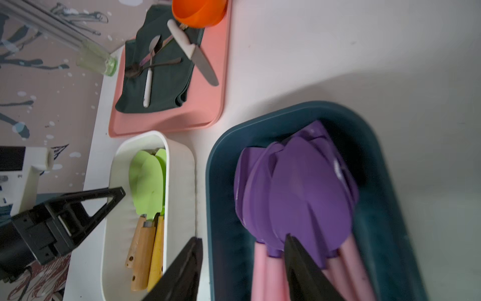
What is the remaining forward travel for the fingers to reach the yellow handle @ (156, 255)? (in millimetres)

Estimated 107 millimetres.

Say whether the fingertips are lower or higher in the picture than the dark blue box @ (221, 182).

In the picture, the fingertips appear lower than the dark blue box @ (221, 182).

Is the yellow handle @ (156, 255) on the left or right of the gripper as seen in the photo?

Left, that's it.

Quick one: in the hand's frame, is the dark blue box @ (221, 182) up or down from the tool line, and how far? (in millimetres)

It's 44 millimetres down in the gripper's frame.

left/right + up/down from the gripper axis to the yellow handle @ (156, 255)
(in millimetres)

Move the gripper 137 millimetres left and 175 millimetres down.

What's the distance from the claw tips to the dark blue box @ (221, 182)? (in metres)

Close to 0.123 metres.

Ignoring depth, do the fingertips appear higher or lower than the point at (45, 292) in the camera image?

In the camera image, the fingertips appear higher than the point at (45, 292).

